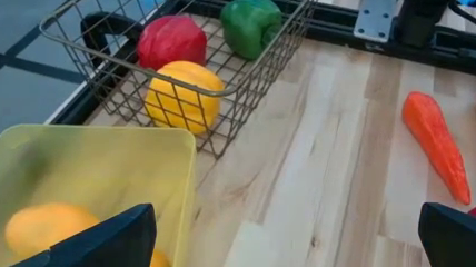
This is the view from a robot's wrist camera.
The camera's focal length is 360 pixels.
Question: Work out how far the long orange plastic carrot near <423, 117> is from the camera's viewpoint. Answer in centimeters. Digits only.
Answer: 41.5

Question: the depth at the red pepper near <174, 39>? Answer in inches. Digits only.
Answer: 17.1

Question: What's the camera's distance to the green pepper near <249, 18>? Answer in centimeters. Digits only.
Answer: 46.6

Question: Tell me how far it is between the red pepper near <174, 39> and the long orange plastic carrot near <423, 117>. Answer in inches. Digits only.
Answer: 12.1

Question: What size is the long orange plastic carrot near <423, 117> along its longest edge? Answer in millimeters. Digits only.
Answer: 125

